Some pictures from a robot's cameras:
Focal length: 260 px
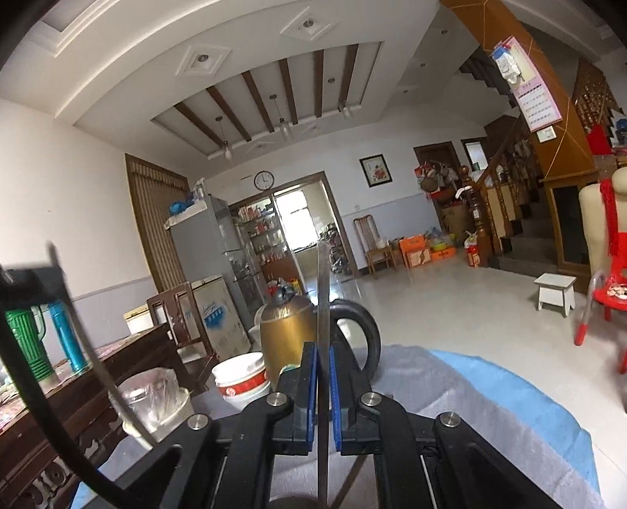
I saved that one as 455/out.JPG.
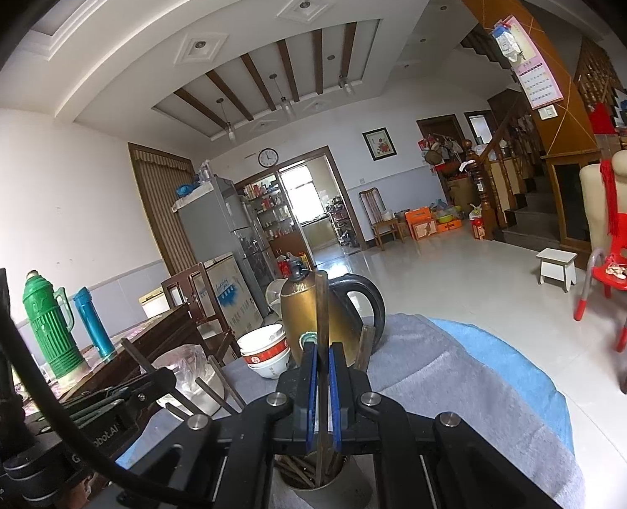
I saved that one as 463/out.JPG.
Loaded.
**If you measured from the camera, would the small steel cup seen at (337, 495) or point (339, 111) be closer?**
small steel cup seen at (337, 495)

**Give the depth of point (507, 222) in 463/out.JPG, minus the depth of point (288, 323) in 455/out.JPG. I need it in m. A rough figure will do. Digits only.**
2.0

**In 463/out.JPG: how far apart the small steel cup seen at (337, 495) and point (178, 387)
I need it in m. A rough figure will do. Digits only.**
0.4

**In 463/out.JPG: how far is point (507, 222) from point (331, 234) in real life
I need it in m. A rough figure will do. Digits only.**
3.2

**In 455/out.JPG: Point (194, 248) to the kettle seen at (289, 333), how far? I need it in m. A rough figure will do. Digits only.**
2.8

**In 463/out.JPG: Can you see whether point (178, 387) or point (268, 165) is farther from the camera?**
point (268, 165)

